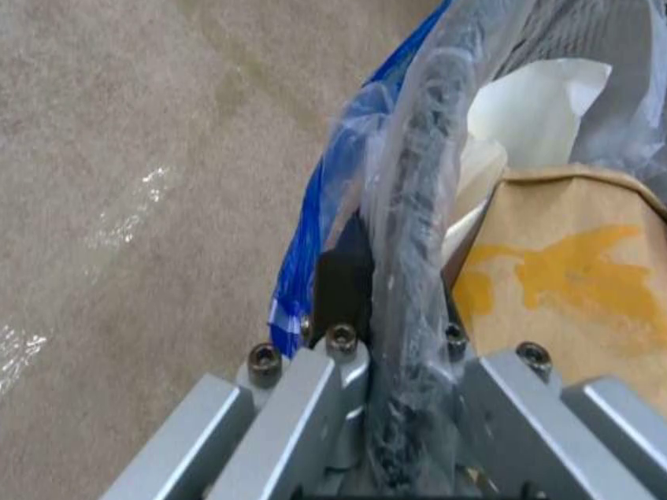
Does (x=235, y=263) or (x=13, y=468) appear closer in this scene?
(x=13, y=468)

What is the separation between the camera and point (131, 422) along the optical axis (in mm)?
413

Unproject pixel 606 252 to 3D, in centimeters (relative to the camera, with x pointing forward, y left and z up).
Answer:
(11.5, -8.2, -0.1)

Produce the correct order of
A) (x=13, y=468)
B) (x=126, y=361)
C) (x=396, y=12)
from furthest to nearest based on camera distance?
1. (x=396, y=12)
2. (x=126, y=361)
3. (x=13, y=468)

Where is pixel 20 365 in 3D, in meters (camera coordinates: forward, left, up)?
(0.390, 0.318, -0.088)

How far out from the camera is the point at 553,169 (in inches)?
5.06

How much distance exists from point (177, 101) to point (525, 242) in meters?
0.570

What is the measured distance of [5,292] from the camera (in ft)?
1.335

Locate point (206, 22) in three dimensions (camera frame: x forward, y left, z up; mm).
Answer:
(661, 218, 295)

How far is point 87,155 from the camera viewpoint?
0.494 metres

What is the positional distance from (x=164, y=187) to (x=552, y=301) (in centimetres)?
50.9

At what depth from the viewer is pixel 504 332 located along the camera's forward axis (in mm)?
119

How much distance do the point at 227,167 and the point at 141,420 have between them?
0.284m

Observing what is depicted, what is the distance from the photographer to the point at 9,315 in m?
0.401

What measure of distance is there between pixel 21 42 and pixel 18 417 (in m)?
0.373

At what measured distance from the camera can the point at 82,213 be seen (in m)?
0.467

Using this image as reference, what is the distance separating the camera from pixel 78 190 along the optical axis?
474 millimetres

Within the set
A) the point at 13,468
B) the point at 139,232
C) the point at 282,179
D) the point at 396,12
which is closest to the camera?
the point at 13,468

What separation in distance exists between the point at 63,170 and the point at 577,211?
21.56 inches

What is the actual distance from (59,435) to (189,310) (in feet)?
0.517

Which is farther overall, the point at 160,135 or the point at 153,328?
the point at 160,135

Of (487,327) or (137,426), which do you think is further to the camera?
(137,426)

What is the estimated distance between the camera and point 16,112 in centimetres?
47.6
